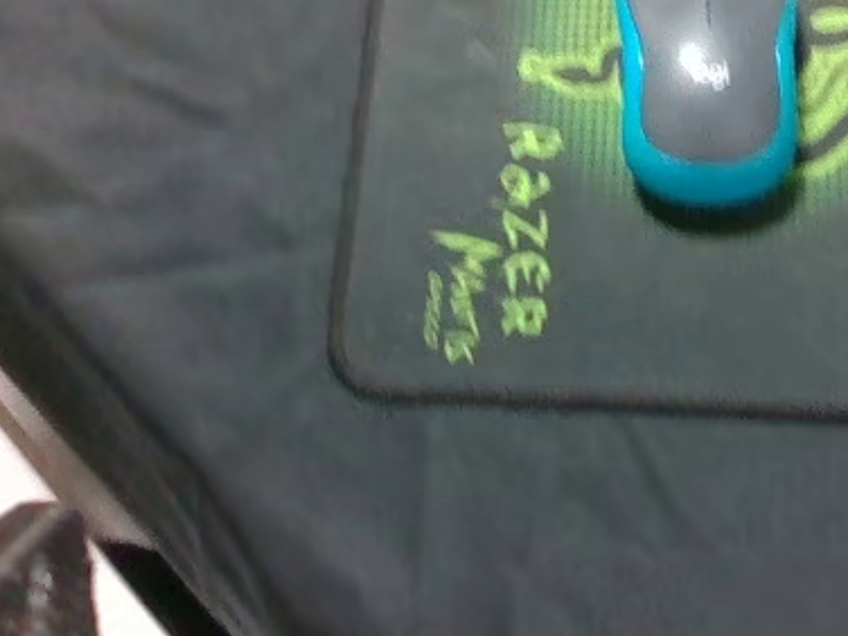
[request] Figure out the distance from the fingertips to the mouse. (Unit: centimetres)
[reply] 32.4 centimeters
